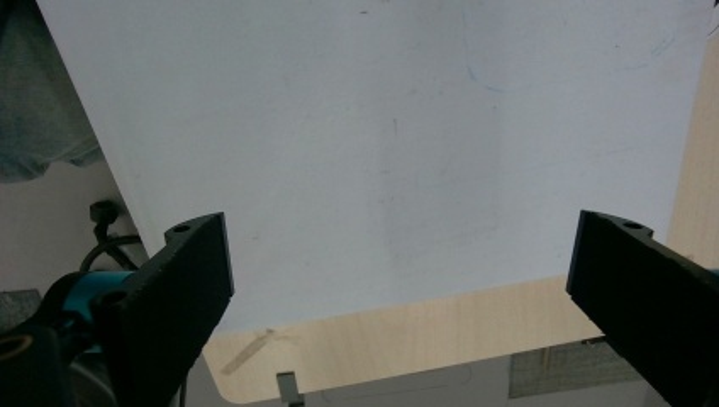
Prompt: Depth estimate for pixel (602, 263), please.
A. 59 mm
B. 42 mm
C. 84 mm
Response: C

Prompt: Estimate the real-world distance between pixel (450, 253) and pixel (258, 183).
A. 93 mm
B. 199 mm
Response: B

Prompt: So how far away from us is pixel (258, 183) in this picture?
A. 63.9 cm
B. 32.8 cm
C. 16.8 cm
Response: B

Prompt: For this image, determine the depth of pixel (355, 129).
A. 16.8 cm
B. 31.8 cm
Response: B

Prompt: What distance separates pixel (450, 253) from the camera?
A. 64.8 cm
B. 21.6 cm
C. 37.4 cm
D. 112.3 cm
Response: C

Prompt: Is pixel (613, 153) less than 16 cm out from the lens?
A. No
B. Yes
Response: A

